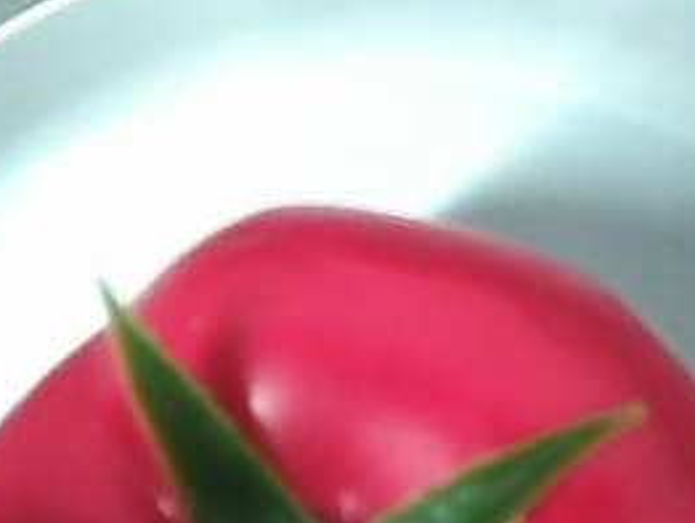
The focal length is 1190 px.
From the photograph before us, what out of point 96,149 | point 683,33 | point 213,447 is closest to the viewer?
point 213,447

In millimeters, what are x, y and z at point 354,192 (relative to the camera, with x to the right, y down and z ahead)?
(1, -9, 152)

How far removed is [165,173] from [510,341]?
0.271ft

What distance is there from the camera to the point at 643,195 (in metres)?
0.144

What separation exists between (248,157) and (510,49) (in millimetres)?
37

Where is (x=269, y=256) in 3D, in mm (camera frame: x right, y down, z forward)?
(-6, 0, 89)

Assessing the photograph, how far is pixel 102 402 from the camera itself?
8.8cm

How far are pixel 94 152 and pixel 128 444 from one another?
7.9cm

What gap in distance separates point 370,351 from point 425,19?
7.2 cm

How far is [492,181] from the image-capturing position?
14.8cm

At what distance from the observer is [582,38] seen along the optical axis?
14.0 cm

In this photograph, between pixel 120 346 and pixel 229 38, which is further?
pixel 229 38

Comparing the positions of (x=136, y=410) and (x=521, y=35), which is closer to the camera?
(x=136, y=410)

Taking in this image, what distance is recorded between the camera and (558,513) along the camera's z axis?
8.0cm

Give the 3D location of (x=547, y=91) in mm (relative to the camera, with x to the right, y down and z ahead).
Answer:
(24, -21, 145)

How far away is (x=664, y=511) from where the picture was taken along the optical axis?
0.082 metres

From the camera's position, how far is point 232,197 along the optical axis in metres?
0.155

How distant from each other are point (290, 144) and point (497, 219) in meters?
0.028

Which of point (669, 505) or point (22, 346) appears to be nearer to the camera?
point (669, 505)

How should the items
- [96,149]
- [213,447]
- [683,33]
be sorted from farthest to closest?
[96,149] > [683,33] > [213,447]

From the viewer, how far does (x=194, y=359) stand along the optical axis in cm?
8.5

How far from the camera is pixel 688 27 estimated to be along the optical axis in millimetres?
134

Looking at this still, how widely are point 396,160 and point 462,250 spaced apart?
0.203 ft
